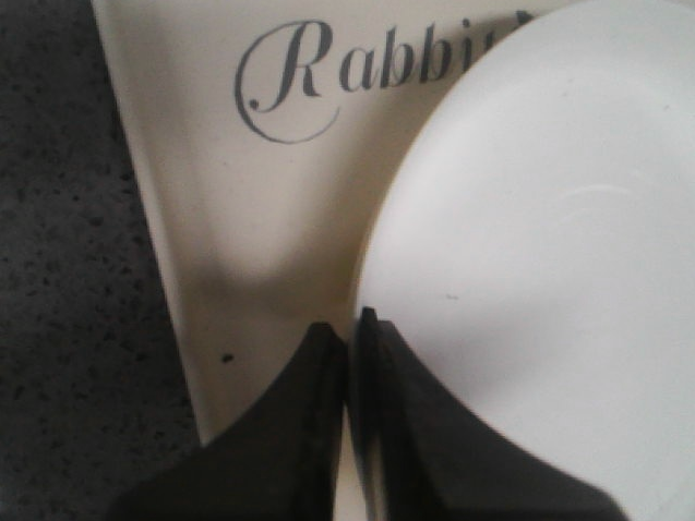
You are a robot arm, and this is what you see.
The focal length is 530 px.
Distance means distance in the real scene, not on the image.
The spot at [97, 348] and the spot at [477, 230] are 10.8cm apart.
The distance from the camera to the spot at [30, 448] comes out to 11.7cm.
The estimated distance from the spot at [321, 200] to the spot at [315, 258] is 1.6cm.
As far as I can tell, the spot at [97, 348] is 12.3cm from the camera.
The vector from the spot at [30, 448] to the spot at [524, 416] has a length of 13.6cm.
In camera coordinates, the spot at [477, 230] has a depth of 16.2cm.
